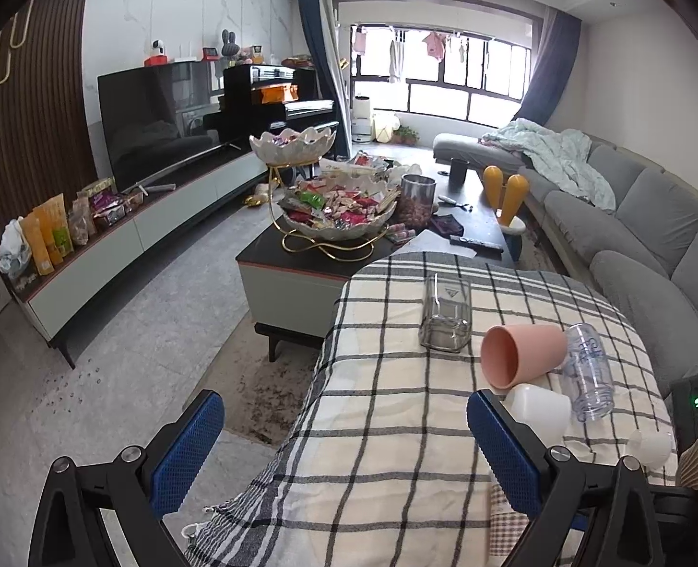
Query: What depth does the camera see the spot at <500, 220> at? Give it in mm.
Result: Somewhere near 1287 mm.
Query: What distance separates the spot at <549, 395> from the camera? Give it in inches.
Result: It's 9.0 in away.
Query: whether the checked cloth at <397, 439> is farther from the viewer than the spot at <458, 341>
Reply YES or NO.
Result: NO
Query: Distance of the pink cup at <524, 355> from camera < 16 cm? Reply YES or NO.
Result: NO
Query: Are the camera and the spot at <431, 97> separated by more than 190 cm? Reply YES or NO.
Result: YES
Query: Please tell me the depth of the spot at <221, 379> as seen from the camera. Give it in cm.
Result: 86.9 cm, roughly.
